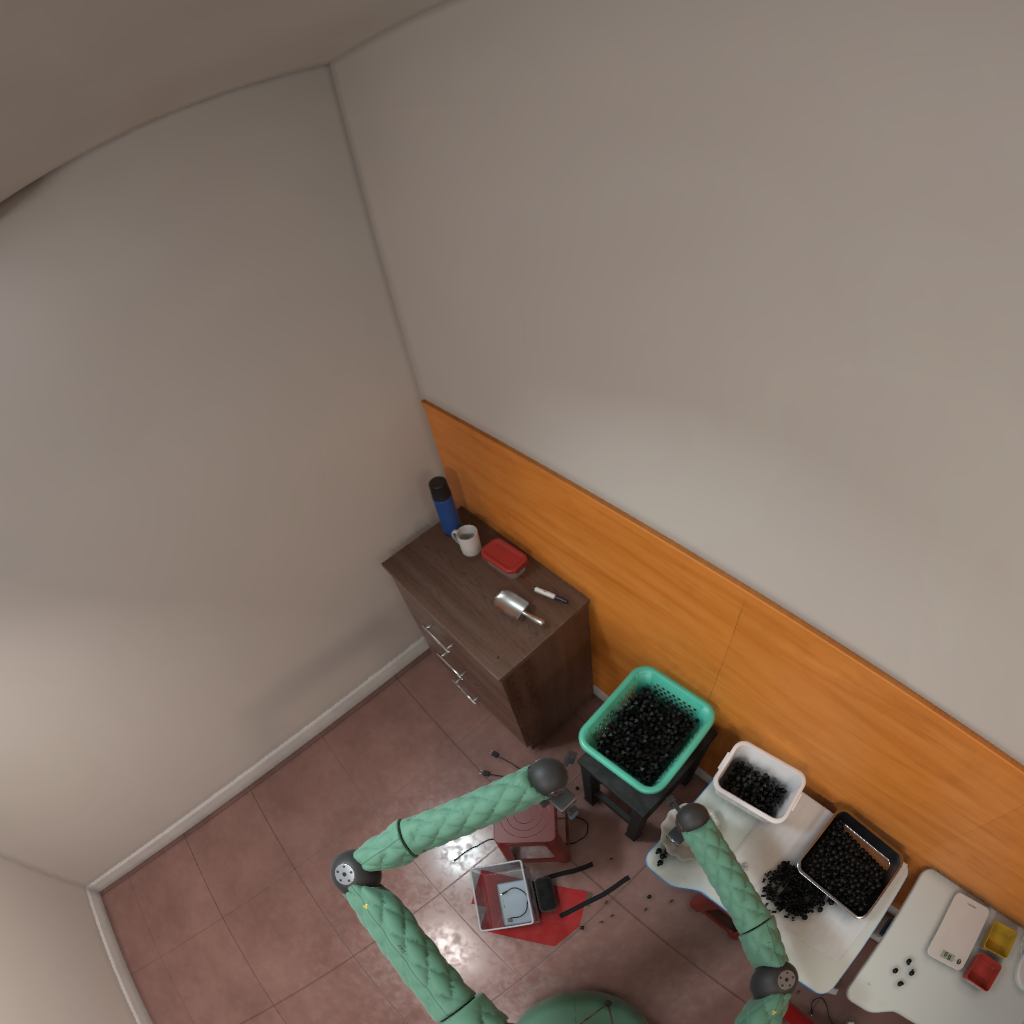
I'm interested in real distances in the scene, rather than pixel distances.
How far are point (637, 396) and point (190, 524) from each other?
1392mm

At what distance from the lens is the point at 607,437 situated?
119.5 cm

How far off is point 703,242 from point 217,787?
9.146ft

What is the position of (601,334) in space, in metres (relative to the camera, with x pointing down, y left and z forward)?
(-0.362, -0.183, 1.009)

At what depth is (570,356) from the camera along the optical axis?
112.5 centimetres

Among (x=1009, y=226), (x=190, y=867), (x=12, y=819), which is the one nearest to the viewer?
(x=1009, y=226)

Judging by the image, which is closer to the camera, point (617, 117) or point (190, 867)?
point (617, 117)

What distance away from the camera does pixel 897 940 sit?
0.830 metres

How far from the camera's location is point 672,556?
1.240m

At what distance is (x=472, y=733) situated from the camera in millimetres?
2231

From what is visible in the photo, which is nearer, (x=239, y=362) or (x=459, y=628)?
(x=239, y=362)

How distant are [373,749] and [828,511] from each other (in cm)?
218.0

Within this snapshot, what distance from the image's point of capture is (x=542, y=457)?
4.841 feet

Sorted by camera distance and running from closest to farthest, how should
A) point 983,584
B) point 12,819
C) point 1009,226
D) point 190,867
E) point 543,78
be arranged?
point 1009,226
point 983,584
point 543,78
point 12,819
point 190,867

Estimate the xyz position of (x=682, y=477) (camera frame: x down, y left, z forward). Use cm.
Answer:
(-7.4, -36.5, 107.2)

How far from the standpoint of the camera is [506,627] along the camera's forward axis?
1708mm

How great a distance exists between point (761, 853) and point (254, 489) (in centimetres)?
194.7

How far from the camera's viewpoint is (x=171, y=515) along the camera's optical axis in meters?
1.398

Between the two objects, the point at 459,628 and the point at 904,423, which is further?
the point at 459,628

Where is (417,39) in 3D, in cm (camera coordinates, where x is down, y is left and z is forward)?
(-103.5, 20.7, 79.3)

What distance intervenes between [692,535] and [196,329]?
1421 millimetres

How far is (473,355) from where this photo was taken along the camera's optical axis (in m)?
1.435

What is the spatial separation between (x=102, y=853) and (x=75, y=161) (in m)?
2.859
